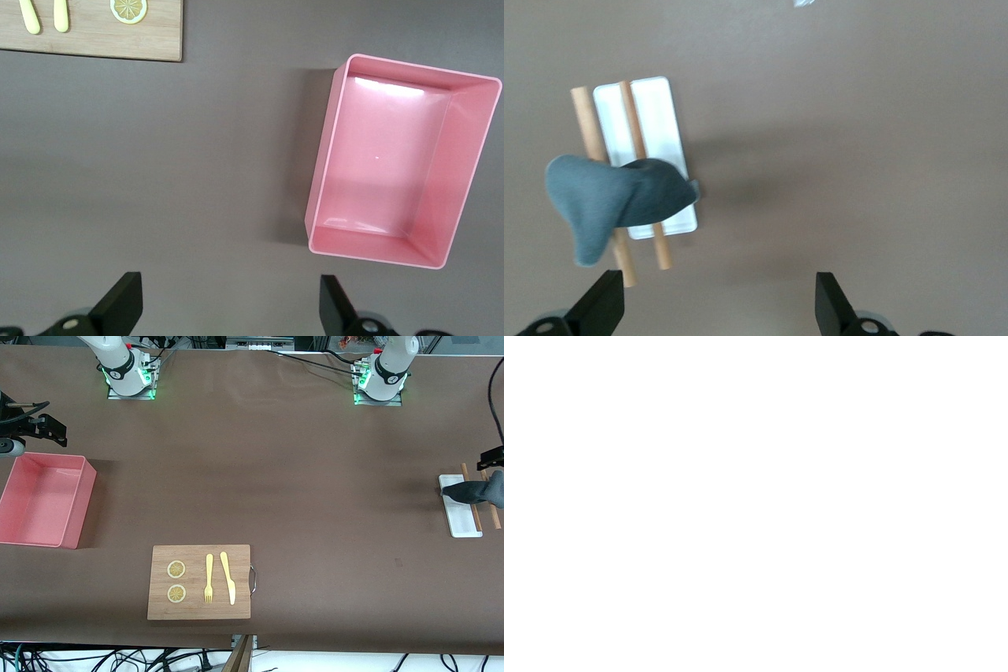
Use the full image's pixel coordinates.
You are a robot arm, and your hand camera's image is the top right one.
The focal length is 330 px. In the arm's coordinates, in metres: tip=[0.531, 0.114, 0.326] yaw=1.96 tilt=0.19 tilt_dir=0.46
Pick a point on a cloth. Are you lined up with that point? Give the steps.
Cloth: pixel (618, 198)
Spot straight below the gripper: (731, 135)
Error right in the image: about -0.112 m
Error up in the image: about -0.025 m
Image right, in the arm's axes = (cos(yaw), sin(yaw)) = (cos(1.96), sin(1.96)) = (-0.379, 0.925)
Image up, in the arm's axes = (-sin(yaw), cos(yaw)) = (-0.925, -0.379)
Move = error right * image right + error up * image up = -0.112 * (-0.379, 0.925) + (-0.025) * (-0.925, -0.379) = (0.066, -0.094) m
Goal = tip + move = (0.531, 0.114) + (0.066, -0.094) = (0.597, 0.020) m
Distance to move = sqrt(0.066^2 + (-0.094)^2) = 0.115 m
Lined up (within 0.02 m)? 0.115 >= 0.02, so no
